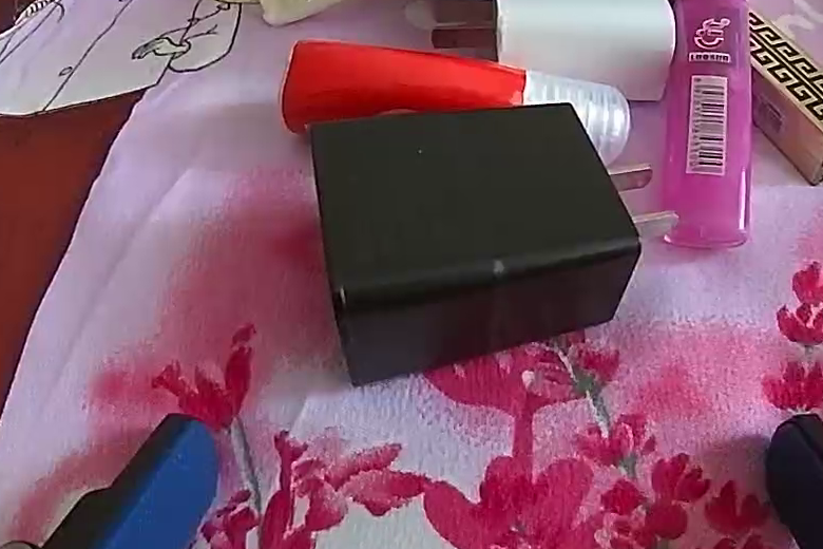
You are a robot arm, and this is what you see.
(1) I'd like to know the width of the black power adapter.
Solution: 50mm
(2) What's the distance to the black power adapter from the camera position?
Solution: 102mm
